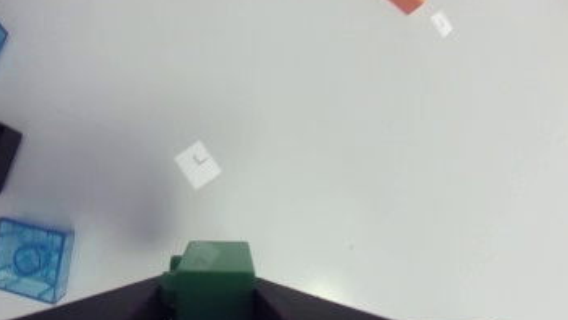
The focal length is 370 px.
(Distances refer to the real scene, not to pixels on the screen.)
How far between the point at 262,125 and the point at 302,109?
0.078ft

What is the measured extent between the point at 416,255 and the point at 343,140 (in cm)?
8.0

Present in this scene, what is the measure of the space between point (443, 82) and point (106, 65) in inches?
7.95

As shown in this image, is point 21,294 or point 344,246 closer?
point 21,294

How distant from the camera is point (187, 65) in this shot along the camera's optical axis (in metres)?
0.173

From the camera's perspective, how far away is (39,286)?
11.9 cm

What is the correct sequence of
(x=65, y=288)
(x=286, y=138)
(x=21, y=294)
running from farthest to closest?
(x=286, y=138), (x=65, y=288), (x=21, y=294)

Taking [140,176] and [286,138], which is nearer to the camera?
[140,176]

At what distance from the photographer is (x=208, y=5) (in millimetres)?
181

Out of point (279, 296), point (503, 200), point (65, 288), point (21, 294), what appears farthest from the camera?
point (503, 200)

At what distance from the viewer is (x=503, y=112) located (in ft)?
0.801

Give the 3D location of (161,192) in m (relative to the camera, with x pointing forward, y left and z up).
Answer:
(0.161, 0.056, -0.015)

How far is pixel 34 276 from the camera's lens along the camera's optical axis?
0.119 m

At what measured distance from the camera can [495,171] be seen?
0.233m

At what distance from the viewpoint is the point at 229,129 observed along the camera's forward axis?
0.575 ft

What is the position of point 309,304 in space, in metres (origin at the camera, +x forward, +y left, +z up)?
(0.072, -0.006, -0.029)

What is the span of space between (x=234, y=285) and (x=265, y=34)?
0.141 metres

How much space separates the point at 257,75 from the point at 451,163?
0.435 feet

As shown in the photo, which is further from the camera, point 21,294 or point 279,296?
point 21,294

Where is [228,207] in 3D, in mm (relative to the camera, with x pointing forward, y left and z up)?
(170, 26, -22)

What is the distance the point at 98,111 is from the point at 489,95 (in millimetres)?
255

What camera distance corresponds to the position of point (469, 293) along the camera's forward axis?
0.215 metres

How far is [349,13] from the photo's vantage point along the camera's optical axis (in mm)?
208
